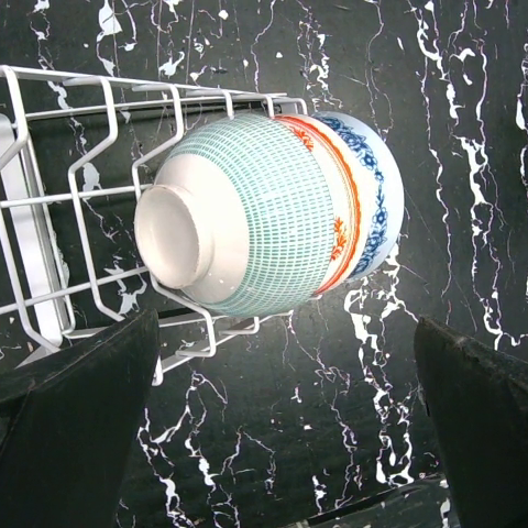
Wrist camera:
**Question:** Farther from the gripper's fingertips: the teal-grid bowl at pixel (274, 173) or the dish rack at pixel (35, 233)?
1. the dish rack
2. the teal-grid bowl
**Answer:** 1. the dish rack

**Question:** gripper needs to line up with the blue-patterned bowl at pixel (370, 149) — move left or right?
1. right
2. left
**Answer:** 1. right

**Question:** In the image, to move the dish rack at pixel (35, 233) to the blue-patterned bowl at pixel (370, 149), is the direction down or up?
1. up
2. down
**Answer:** 1. up

